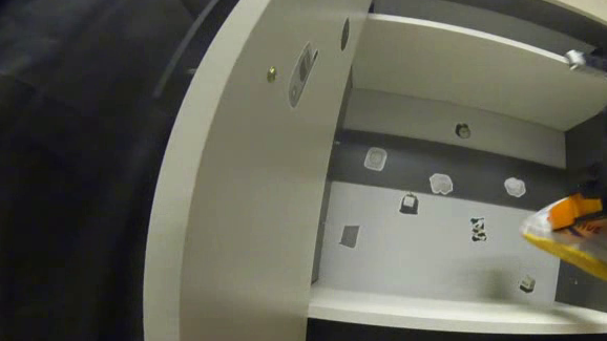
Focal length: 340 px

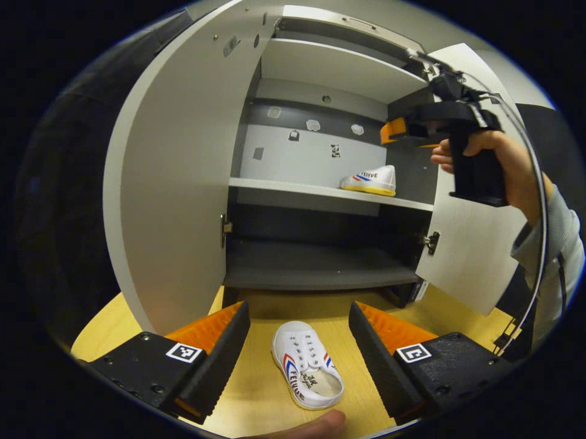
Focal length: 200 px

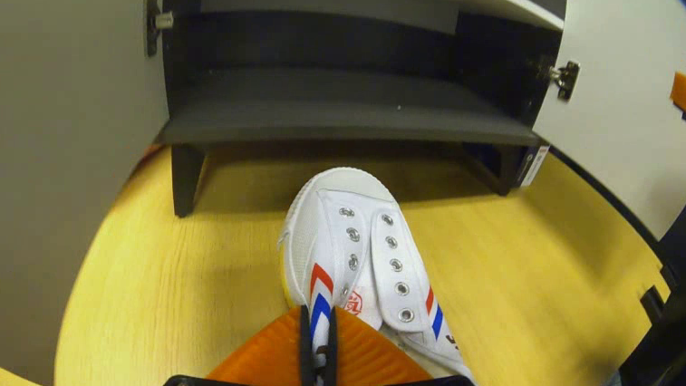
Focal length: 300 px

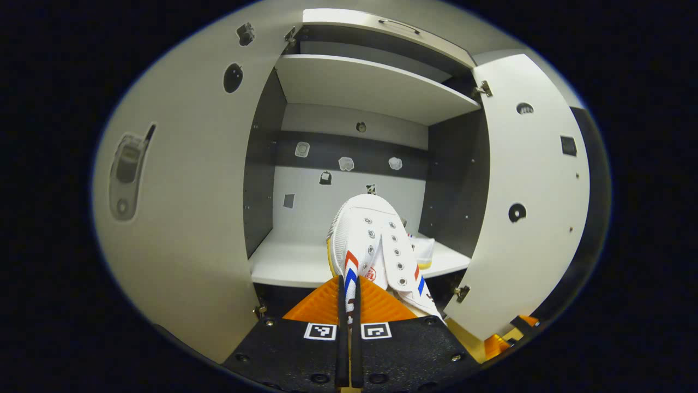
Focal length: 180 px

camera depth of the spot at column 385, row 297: 9.7 cm
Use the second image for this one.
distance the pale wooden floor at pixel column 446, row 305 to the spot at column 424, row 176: 43.3 cm
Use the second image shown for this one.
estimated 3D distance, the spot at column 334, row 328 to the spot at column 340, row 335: 2.3 cm
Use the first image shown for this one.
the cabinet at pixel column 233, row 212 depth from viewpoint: 12.5 cm
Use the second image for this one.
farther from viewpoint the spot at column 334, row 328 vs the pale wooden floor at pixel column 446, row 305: the pale wooden floor at pixel column 446, row 305
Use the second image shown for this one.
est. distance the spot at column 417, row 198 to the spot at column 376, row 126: 33.0 cm
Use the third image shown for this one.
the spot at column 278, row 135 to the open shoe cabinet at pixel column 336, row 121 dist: 4.9 cm
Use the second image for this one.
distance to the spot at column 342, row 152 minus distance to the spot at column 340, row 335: 27.3 cm
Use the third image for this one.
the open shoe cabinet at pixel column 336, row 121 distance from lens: 22.9 cm
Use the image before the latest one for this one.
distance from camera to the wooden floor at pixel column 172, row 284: 20.5 cm
